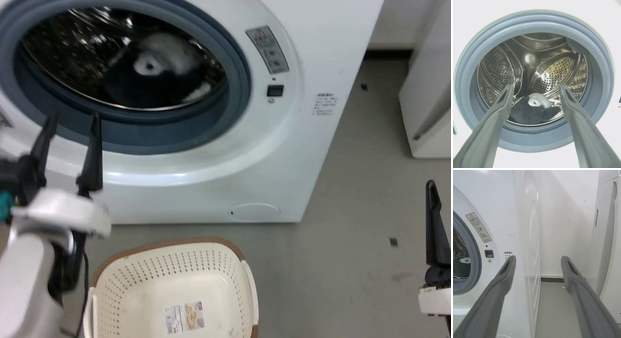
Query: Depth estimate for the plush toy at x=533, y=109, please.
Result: 406 mm
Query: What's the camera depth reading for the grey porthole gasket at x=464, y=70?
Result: 206 mm
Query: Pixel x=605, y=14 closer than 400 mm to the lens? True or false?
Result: true
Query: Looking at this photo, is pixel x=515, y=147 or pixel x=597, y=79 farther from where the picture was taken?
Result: pixel x=515, y=147
